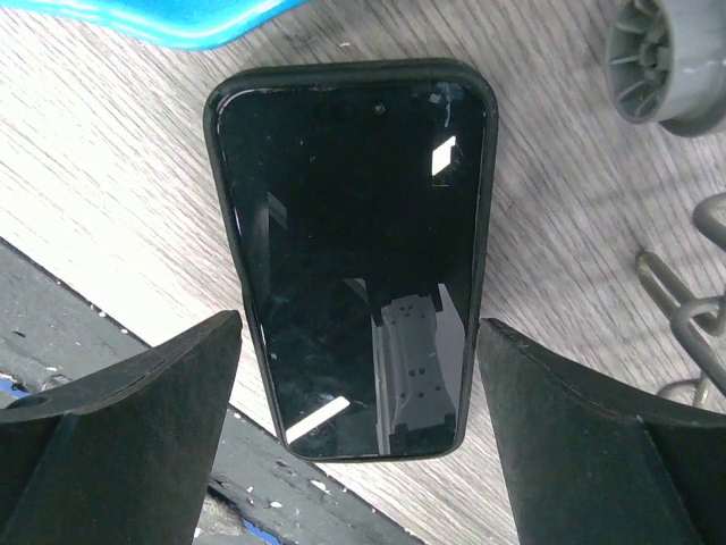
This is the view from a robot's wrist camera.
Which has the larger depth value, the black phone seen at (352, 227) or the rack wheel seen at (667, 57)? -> The black phone is deeper.
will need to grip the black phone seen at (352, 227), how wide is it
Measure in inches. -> Maybe 3.0 inches.
